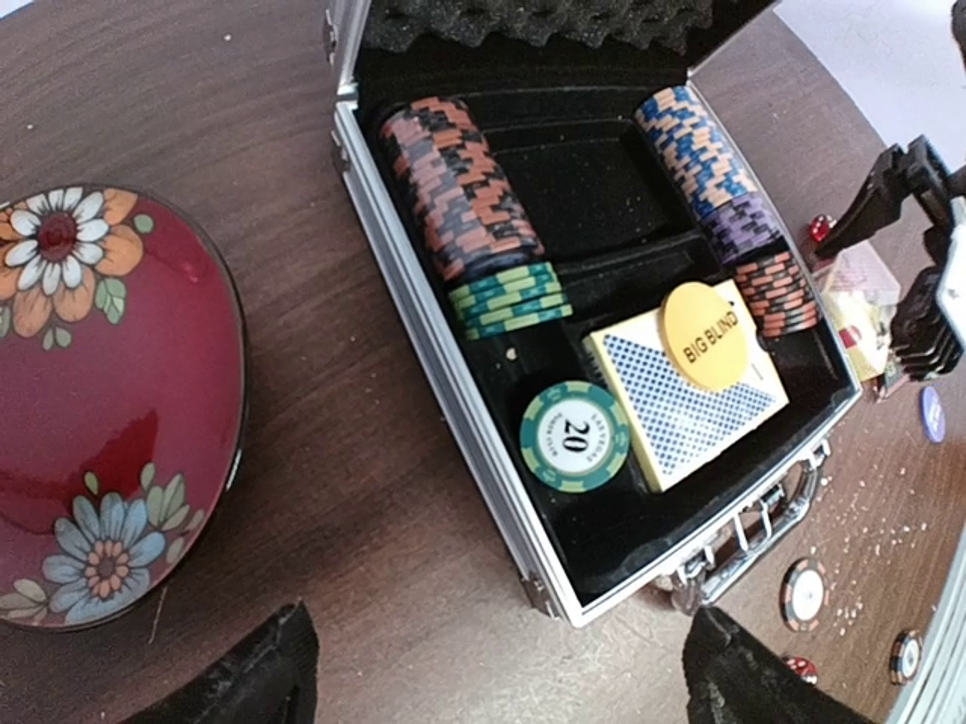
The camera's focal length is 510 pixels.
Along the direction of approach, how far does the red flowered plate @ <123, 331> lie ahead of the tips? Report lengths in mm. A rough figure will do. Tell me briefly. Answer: 74 mm.
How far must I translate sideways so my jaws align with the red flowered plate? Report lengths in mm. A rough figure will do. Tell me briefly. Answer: Approximately 133 mm left.
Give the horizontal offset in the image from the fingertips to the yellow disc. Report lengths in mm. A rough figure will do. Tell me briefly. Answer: Close to 82 mm right.
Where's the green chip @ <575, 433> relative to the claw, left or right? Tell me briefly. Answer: I'd say right.
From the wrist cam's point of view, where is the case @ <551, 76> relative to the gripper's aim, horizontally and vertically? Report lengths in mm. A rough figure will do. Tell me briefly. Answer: The offset is 22 mm right and 128 mm up.
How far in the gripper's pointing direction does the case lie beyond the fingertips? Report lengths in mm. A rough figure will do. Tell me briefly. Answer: 175 mm from the fingertips.
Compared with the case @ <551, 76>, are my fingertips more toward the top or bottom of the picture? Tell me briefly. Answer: The fingertips are closer to the bottom edge than the case @ <551, 76>.
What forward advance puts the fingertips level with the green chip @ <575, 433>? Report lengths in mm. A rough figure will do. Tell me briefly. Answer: About 92 mm along the axis.
